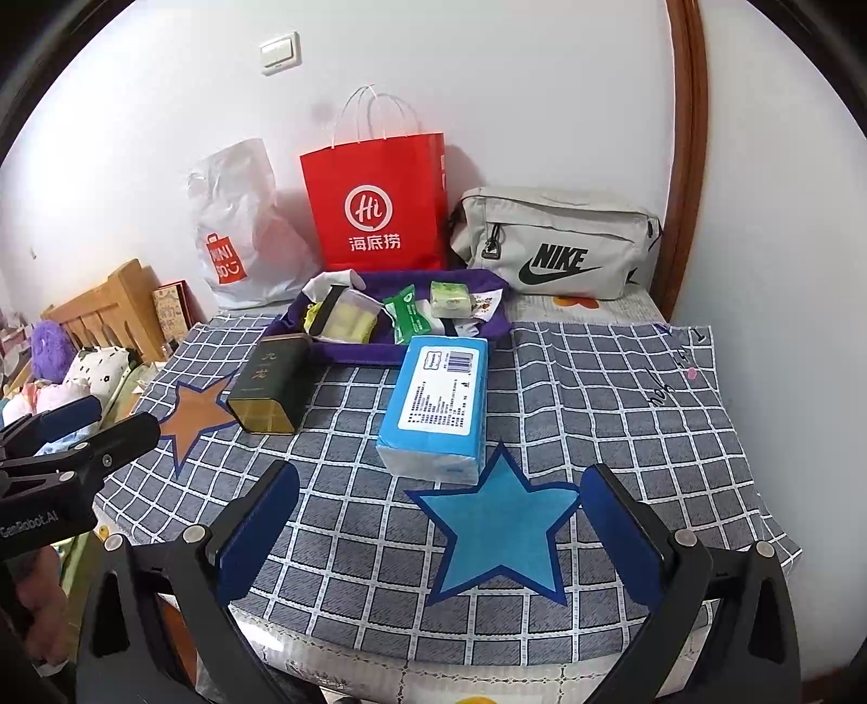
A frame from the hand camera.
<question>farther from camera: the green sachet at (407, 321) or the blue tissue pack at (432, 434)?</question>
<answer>The green sachet</answer>
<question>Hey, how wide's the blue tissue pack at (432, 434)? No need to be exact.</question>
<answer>9 cm</answer>
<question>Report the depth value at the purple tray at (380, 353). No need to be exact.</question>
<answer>42 cm</answer>
